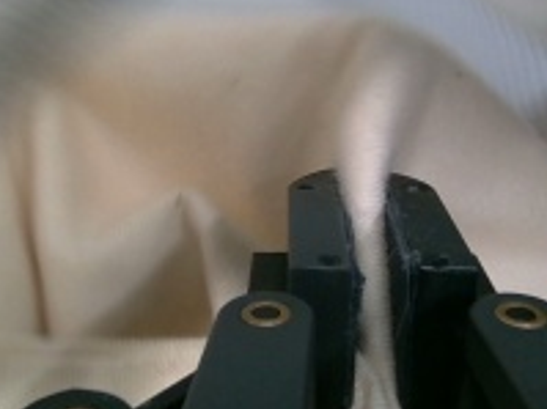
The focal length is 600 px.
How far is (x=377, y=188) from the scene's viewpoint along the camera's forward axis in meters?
0.10

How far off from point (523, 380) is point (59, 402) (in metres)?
0.05

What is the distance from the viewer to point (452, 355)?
8.2 cm

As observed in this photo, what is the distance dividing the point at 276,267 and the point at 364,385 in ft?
0.07

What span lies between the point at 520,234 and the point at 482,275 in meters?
0.05

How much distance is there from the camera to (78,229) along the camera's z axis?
125 millimetres

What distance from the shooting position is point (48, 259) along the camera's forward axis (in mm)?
117

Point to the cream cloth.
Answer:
(130, 199)

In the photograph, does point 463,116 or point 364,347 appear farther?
point 463,116

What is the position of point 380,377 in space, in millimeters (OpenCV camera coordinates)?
(16, 25, 86)

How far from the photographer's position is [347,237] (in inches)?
3.62

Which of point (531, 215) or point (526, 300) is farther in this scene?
point (531, 215)

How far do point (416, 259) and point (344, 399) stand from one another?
22mm

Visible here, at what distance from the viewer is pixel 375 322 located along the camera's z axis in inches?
3.53

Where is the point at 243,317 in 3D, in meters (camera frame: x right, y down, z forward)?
(-0.004, 0.014, 0.076)

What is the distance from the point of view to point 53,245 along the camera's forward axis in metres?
0.12

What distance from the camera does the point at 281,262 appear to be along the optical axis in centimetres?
9.2
